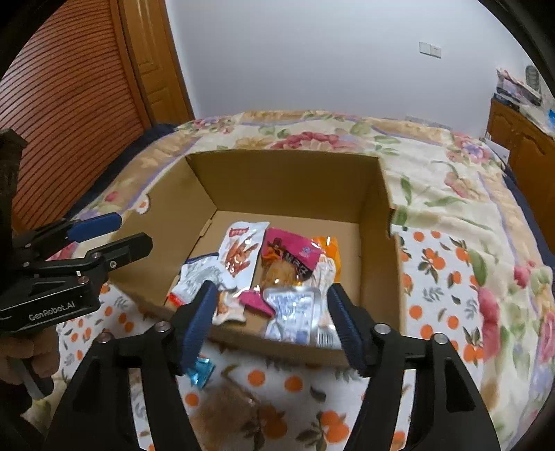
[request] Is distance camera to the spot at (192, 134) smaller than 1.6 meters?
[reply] Yes
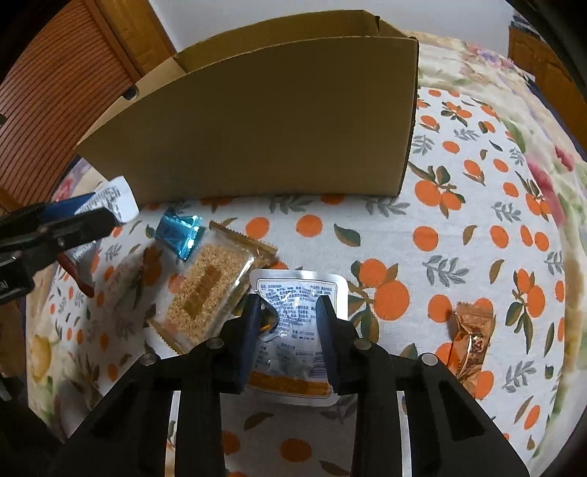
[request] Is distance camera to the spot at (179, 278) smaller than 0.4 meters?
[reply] Yes
